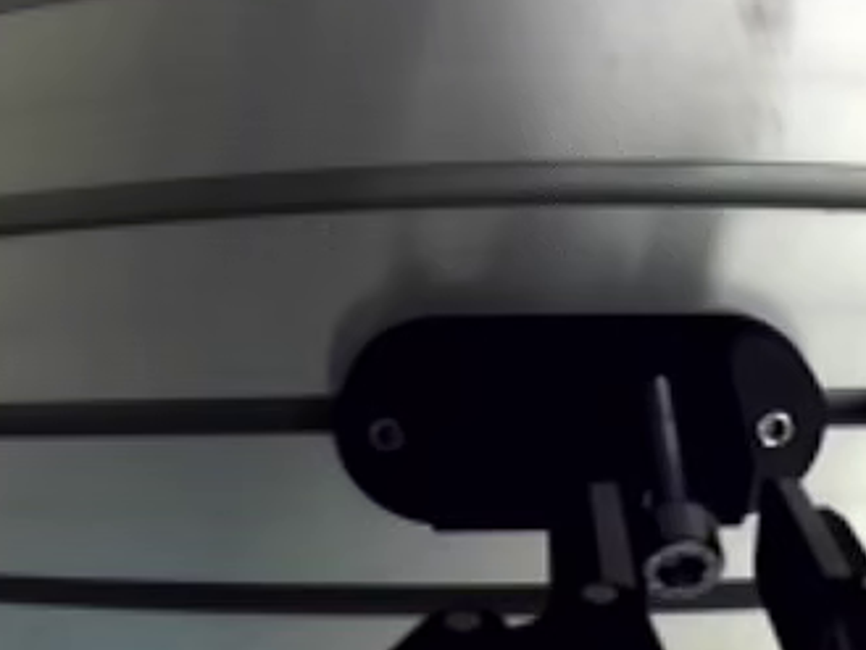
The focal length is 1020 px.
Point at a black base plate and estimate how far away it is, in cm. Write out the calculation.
Position in the image: (490, 406)
Endpoints: (335, 422), (825, 422)
Span in pixels = 825 - 335 = 490 px
True span ~ 10.4 cm
Depth = focal length * true span / span in pixels = 1020 * 10.4 / 490 = 21.6 cm
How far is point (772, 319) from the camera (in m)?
0.211
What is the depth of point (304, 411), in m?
0.228
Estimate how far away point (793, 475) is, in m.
0.215
